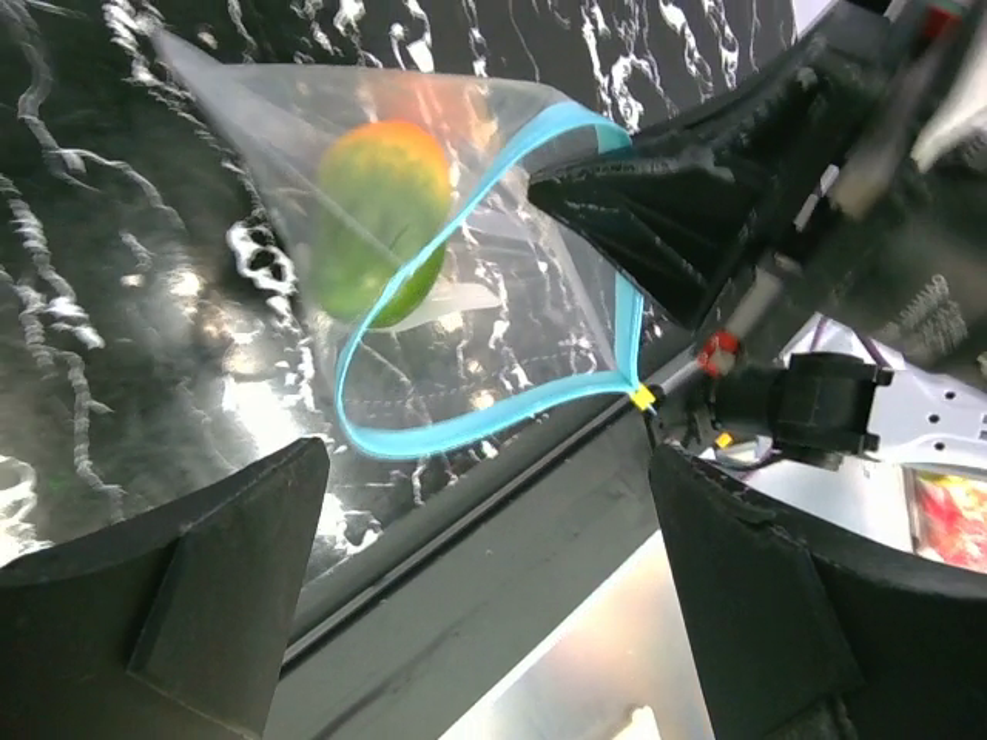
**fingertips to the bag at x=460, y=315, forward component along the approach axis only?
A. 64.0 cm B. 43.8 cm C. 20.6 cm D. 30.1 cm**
C

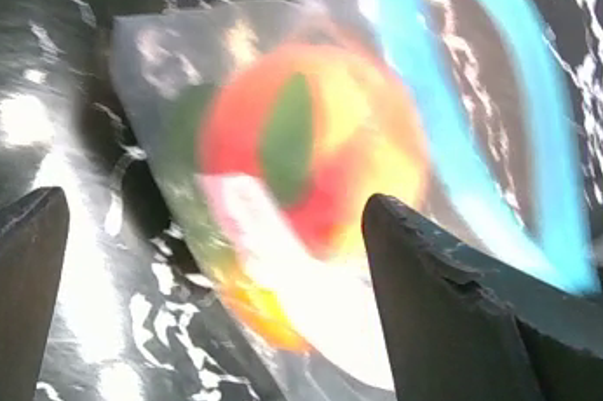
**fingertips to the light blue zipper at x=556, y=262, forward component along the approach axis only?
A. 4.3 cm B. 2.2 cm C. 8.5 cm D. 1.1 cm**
D

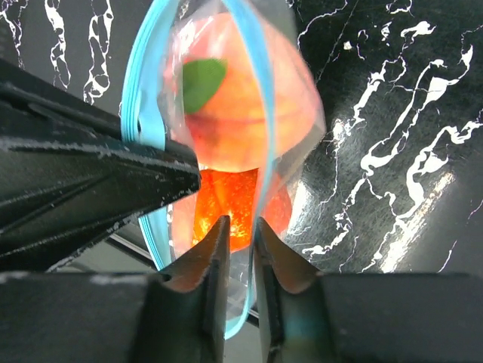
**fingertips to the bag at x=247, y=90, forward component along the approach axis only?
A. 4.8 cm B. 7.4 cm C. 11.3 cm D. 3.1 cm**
A

